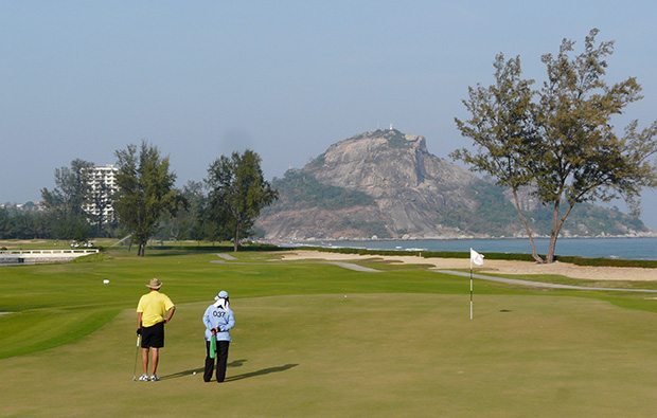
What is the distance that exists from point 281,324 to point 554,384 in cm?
1274

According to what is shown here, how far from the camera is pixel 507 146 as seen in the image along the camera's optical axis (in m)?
78.3

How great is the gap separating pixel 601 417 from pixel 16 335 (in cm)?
2007

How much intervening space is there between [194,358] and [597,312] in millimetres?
16655

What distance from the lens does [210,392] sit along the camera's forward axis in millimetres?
14430

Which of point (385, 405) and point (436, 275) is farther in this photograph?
point (436, 275)

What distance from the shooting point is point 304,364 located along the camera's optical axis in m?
17.6

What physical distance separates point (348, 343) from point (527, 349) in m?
5.45

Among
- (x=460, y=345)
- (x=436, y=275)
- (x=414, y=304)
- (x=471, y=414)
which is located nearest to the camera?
(x=471, y=414)

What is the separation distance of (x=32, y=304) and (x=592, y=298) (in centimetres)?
2960

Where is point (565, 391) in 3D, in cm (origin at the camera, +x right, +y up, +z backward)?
(480, -369, -1341)

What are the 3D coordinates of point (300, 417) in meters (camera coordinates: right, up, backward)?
(-0.50, -3.70, -11.73)

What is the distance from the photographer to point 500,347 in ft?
64.0

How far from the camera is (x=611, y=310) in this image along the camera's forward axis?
90.7 ft

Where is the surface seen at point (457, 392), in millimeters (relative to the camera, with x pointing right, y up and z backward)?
(2635, -3753, -13539)

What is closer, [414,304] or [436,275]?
[414,304]

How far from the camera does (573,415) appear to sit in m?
11.4

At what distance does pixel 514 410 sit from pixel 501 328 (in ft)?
37.3

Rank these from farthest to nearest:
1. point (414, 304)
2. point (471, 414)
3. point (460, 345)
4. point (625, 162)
point (625, 162)
point (414, 304)
point (460, 345)
point (471, 414)

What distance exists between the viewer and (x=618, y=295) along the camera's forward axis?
1624 inches

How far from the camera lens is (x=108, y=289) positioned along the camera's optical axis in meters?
45.5

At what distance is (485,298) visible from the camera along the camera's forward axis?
33.9m

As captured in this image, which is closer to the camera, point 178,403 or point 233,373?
point 178,403
